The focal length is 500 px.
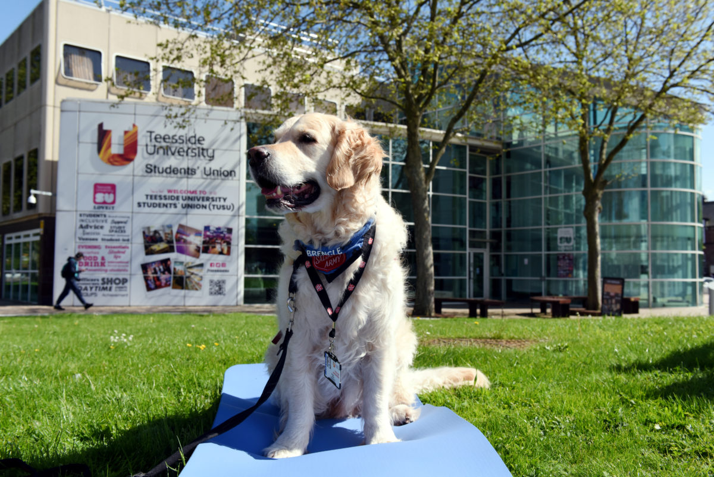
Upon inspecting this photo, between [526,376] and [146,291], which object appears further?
[146,291]

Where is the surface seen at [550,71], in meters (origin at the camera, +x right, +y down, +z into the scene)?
(4.80, -4.16, 12.30)

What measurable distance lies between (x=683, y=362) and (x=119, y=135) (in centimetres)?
1921

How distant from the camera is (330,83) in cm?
1245

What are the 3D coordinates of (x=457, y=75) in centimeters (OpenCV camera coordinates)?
(262, -425, 1291)

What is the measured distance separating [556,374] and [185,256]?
56.0 ft

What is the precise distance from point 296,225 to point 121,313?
14.7 meters

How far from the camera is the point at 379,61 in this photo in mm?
12133

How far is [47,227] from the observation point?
19.8 m

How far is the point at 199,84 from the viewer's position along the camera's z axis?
1266 centimetres

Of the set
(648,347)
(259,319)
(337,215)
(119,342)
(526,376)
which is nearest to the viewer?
(337,215)

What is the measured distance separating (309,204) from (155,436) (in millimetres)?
1581

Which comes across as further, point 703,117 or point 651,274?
point 651,274

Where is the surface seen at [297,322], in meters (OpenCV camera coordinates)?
(-0.31, 0.43, 2.53)

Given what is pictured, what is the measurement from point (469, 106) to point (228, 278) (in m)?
11.3

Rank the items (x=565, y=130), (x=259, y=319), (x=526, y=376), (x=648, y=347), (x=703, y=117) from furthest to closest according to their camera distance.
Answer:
(x=565, y=130), (x=703, y=117), (x=259, y=319), (x=648, y=347), (x=526, y=376)

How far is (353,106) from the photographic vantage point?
13.0 metres

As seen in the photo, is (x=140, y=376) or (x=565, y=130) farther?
(x=565, y=130)

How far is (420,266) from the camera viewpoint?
43.7 feet

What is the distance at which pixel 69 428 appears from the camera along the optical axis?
2947mm

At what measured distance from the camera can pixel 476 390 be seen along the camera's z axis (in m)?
3.73

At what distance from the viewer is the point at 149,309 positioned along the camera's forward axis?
58.1 feet

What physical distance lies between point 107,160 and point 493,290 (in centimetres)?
1886
